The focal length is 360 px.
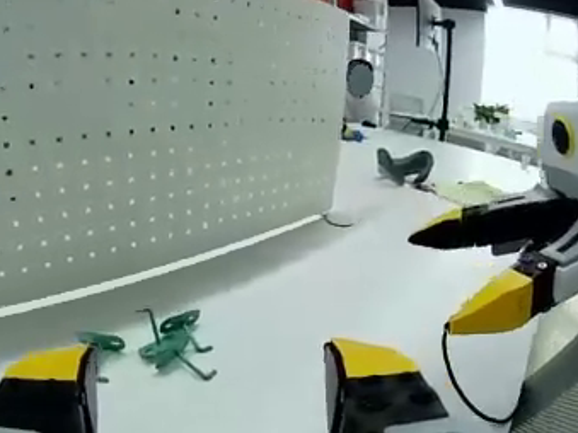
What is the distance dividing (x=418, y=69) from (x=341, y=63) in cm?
495.2

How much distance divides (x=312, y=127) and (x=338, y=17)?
0.634 ft

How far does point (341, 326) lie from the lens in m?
0.376

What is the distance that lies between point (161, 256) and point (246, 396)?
0.702ft

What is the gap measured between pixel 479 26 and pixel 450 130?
2970 millimetres

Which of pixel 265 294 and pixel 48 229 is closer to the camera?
pixel 48 229

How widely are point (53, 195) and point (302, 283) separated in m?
0.305

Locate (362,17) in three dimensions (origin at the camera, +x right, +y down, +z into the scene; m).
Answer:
(1.084, -2.518, 4.152)

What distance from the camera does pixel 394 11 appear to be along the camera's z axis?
4.866 meters

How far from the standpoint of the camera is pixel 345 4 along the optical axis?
4.396 m

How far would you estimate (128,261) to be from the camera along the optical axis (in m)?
0.381

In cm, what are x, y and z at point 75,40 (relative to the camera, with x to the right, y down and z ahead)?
(-18.6, -15.9, 25.3)

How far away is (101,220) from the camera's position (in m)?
0.338

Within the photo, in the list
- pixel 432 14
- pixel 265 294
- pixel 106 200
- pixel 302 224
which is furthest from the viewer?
pixel 432 14

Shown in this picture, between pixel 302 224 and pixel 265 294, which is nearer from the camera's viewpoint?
pixel 265 294

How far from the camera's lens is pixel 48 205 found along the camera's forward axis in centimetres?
28.7

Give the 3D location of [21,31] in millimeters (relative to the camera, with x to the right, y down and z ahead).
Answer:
(-219, -156, 211)

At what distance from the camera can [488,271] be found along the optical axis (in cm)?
51.6

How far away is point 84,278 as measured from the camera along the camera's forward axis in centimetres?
34.2

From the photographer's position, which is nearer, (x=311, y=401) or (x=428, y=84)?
(x=311, y=401)

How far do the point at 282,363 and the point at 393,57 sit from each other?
5.511 metres

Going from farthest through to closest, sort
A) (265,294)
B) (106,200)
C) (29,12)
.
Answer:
(265,294), (106,200), (29,12)

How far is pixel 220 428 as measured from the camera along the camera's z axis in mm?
235
